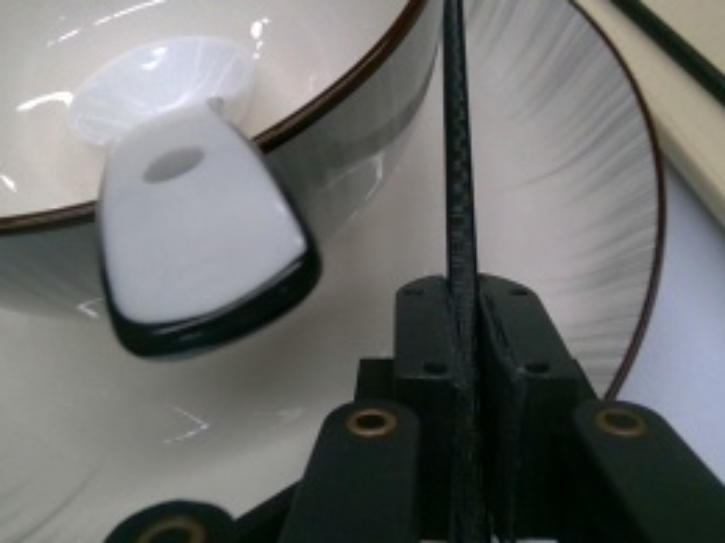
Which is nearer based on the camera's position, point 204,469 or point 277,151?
point 277,151

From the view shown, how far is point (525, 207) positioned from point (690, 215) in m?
0.04

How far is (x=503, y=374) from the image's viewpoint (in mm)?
75

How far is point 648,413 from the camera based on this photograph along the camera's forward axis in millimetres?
68

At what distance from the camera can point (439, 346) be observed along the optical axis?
0.262 feet

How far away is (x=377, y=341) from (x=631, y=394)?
0.06 metres

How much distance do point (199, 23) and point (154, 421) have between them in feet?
0.31

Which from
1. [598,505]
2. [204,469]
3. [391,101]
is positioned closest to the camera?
[598,505]

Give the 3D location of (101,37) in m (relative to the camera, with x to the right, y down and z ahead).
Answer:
(-0.060, -0.054, 0.144)

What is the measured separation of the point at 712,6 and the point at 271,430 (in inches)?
6.75

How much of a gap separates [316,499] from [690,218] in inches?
4.99

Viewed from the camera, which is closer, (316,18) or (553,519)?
(553,519)

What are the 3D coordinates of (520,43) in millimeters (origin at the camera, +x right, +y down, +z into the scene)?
(40, -57, 151)

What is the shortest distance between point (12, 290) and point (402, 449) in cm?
6.1

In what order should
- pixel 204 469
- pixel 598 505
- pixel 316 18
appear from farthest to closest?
pixel 316 18
pixel 204 469
pixel 598 505

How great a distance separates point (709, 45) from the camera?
6.55 inches

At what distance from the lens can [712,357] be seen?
12.6 cm

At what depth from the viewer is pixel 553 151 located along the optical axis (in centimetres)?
14.1

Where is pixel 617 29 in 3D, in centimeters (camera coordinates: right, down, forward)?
(7.4, -7.0, 17.3)

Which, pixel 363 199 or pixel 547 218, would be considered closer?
pixel 363 199

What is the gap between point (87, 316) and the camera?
10.0cm

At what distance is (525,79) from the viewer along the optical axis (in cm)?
15.0

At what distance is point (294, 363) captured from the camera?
0.13 metres
